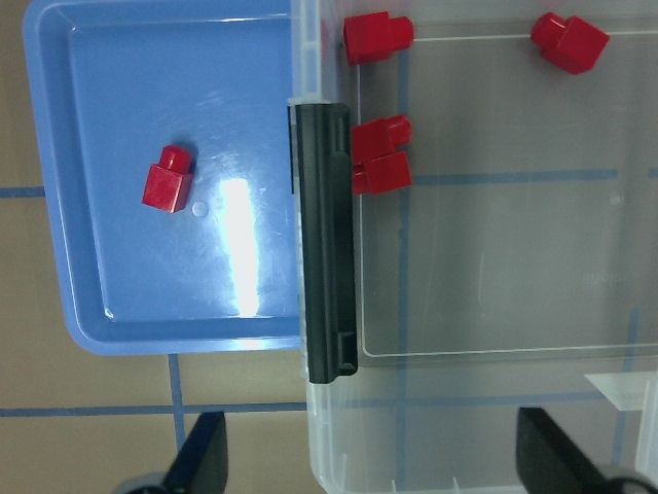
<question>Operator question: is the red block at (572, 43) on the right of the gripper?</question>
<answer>Yes</answer>
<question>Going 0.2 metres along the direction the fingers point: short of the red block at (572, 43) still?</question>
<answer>Yes</answer>
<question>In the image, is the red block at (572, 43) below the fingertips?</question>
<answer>No</answer>
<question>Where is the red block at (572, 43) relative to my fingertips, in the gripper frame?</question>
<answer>Right by 0.180 metres, up by 0.196 metres, forward by 0.249 metres</answer>
